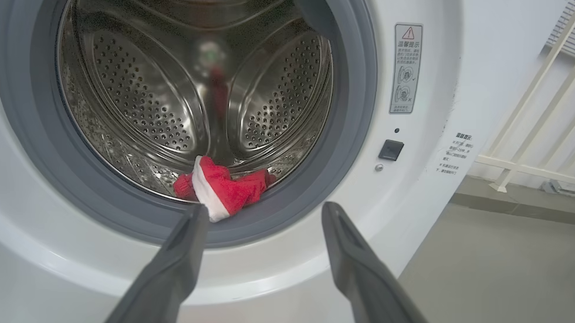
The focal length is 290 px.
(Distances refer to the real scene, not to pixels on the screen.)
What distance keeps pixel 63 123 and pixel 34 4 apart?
4.90 inches

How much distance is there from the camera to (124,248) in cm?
30.7

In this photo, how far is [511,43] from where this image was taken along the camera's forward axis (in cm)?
26.9

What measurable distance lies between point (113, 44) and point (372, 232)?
1.883ft

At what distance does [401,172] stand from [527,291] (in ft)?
3.288

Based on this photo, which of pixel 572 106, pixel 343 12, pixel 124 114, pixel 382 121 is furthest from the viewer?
pixel 572 106

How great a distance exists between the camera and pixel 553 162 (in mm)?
1509

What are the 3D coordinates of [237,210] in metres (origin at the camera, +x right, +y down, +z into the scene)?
(-0.062, 0.062, 0.349)

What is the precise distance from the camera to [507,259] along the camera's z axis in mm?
1087

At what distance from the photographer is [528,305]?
876mm

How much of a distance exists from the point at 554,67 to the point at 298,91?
1.345 m

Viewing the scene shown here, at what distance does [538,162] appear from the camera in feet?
4.923

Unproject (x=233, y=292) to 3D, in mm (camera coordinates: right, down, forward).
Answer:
(-70, 173, 358)

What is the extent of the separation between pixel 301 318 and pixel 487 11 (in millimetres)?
414

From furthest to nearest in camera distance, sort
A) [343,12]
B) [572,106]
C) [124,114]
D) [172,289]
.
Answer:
1. [572,106]
2. [124,114]
3. [343,12]
4. [172,289]

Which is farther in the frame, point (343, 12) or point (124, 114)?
point (124, 114)

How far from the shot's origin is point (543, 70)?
4.126 ft

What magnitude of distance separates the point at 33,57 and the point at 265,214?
26.3 cm

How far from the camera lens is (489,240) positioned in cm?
118.3

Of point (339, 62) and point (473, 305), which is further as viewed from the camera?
point (473, 305)

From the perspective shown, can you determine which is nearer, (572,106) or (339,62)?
(339,62)

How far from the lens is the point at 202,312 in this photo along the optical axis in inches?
13.98

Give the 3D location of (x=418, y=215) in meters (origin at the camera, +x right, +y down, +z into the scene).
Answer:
(0.157, 0.065, 0.347)
